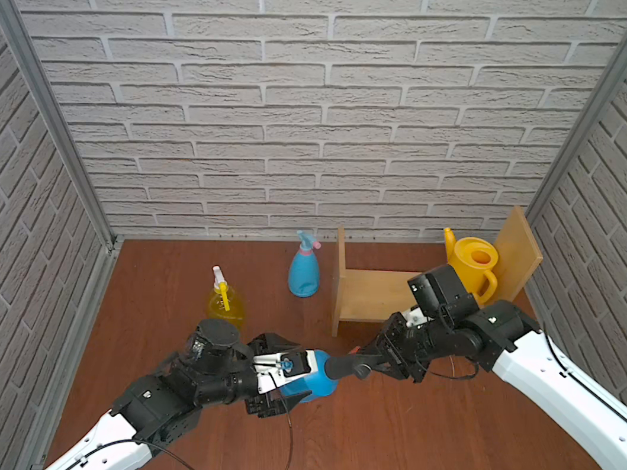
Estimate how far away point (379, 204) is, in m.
1.179
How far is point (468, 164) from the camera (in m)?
1.079
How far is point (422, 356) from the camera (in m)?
0.640
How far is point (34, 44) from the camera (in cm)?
86.3
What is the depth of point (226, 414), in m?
0.905
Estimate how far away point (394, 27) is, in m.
0.833
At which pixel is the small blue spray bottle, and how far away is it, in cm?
(303, 276), 105.4 cm
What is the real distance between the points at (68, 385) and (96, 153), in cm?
55.7
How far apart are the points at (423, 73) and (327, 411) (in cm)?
74.2
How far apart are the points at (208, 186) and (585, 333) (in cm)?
98.0
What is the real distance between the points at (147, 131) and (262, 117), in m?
0.276
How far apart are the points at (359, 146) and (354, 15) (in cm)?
29.0
